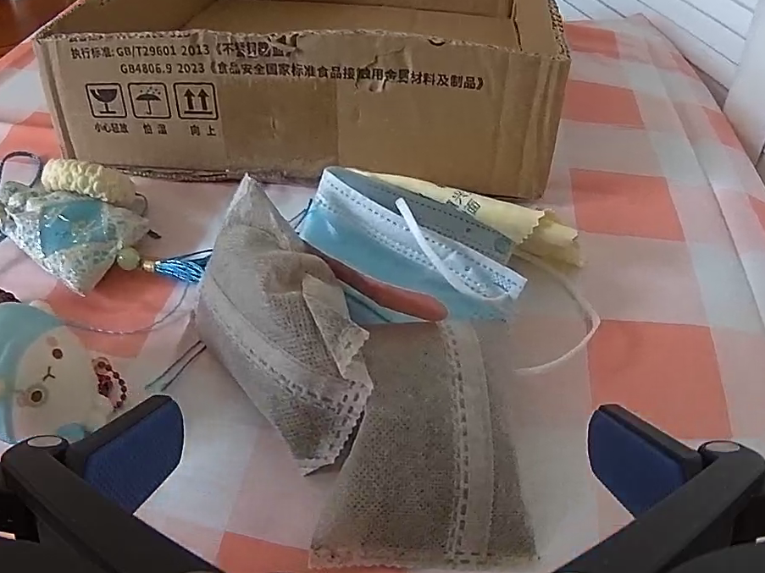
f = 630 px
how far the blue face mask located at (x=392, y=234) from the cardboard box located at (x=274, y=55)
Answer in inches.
4 in
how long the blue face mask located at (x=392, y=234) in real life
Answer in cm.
8 cm
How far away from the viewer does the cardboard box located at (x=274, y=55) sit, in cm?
26 cm
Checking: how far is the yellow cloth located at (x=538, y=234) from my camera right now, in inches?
10 in
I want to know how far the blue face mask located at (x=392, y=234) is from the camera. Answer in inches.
9 in
